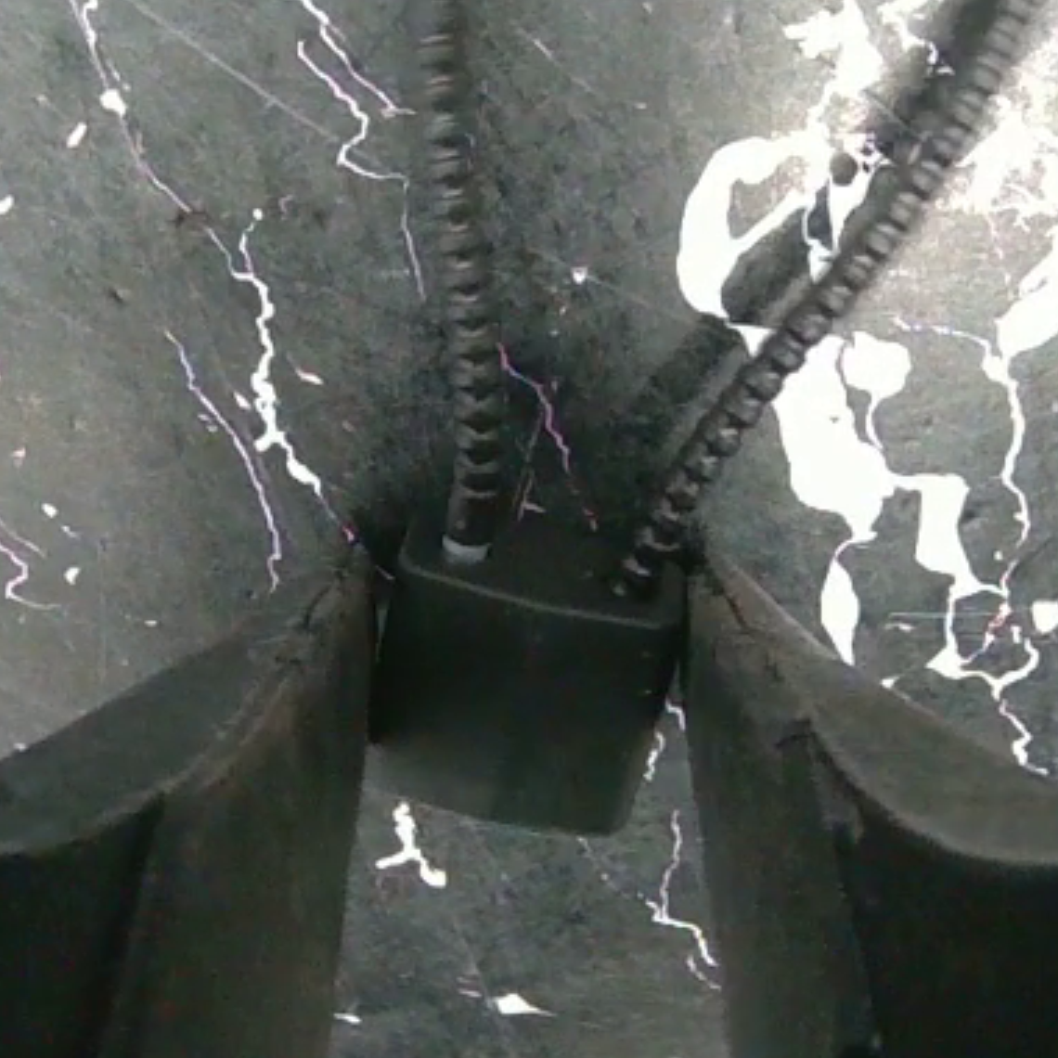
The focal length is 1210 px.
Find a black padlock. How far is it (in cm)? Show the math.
Position in the image: (527, 658)
Edges: (487, 816), (560, 525)
Span in pixels = sqrt((560 - 487)^2 + (816 - 525)^2) = 300 px
Physical span ≈ 3.6 cm
Distance = focal length * physical span / span in pixels = 1210 * 3.6 / 300 = 14.5 cm
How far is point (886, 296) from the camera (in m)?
0.14
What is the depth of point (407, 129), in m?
0.13
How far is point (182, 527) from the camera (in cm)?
14.7
